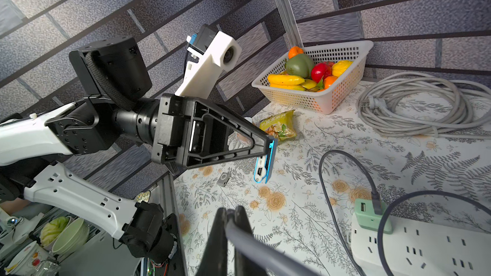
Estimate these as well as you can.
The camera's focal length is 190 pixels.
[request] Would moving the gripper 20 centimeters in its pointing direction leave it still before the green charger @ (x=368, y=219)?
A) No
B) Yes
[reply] A) No
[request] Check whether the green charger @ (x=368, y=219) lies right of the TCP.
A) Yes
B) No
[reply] A) Yes
